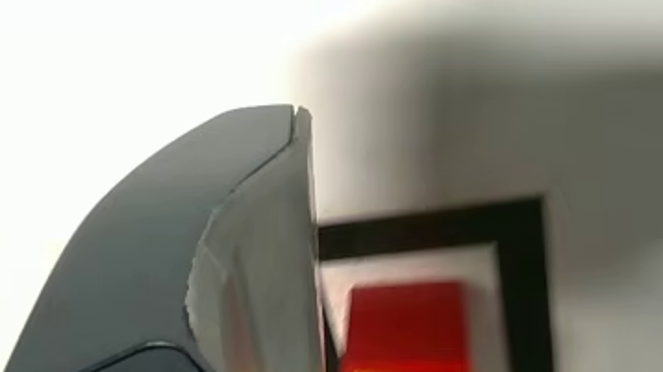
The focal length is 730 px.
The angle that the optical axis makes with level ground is 58°.
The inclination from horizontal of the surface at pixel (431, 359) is 85°.
